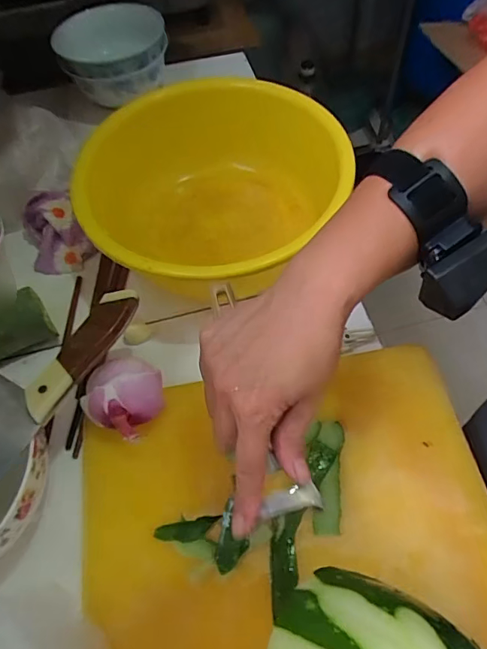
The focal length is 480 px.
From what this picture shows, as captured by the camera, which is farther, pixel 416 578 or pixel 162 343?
pixel 162 343

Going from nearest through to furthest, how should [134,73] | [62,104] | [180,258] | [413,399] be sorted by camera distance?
[413,399]
[180,258]
[134,73]
[62,104]

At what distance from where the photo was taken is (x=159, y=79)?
69.0cm

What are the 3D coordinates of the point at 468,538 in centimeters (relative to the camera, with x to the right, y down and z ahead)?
(17.2, 16.4, 36.6)

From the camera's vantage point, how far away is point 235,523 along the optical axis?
0.296 metres

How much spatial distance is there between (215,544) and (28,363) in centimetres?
26.6

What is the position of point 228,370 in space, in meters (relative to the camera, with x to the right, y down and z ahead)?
(-0.009, 0.028, 0.292)

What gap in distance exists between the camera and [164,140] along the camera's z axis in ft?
1.850

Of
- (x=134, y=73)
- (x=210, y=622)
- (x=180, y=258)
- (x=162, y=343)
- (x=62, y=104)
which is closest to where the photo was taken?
(x=210, y=622)

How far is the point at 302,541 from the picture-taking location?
0.372m

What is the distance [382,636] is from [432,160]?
0.260m

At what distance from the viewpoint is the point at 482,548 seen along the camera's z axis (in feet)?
1.188

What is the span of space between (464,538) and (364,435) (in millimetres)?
105

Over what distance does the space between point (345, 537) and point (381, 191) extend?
0.260 metres

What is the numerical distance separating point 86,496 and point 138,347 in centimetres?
14.9

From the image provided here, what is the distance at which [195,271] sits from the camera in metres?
0.409

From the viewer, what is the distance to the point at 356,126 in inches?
76.62

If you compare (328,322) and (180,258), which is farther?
(180,258)

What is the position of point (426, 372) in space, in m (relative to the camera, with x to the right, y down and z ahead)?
(0.166, 0.044, 0.433)

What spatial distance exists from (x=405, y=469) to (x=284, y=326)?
0.646 ft

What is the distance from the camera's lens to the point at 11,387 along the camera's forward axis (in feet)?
1.256

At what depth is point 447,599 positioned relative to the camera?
347 mm
